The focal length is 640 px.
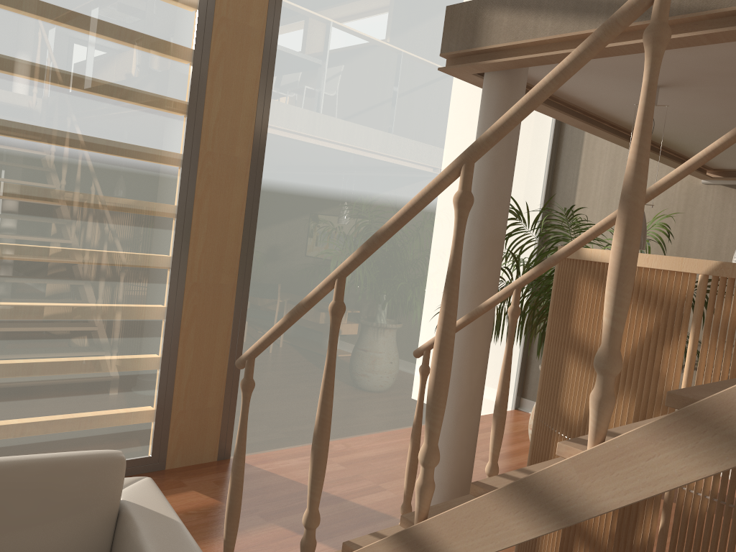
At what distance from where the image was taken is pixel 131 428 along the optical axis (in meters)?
3.74

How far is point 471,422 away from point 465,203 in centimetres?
174

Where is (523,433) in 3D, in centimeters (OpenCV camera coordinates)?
(139, 141, 570)

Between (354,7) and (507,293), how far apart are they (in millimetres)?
2822

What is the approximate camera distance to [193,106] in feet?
12.3

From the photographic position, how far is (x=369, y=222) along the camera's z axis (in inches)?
190

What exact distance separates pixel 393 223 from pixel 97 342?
96.9 inches

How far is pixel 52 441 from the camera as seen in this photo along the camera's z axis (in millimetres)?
3441

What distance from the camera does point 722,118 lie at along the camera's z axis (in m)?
3.57

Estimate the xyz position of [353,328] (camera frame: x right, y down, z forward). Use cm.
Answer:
(-11, 40, 487)

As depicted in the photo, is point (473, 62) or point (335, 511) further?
point (335, 511)

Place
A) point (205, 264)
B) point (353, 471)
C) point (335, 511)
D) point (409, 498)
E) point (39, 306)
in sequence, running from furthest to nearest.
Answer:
point (353, 471)
point (205, 264)
point (335, 511)
point (39, 306)
point (409, 498)

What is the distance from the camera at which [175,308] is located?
383 centimetres

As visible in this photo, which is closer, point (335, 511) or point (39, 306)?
point (39, 306)

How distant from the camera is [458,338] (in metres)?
3.02

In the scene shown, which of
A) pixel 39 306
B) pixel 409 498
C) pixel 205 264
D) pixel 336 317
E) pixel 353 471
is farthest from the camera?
pixel 353 471

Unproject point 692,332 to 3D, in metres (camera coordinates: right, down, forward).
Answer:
(1.10, 0.19, 2.17)

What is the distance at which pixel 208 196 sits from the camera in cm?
388

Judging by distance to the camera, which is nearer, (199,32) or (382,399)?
(199,32)

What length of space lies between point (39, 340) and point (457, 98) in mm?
3661

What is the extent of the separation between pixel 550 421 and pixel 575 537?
47 centimetres

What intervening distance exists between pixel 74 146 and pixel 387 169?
7.54 ft

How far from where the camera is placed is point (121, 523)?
6.87 feet
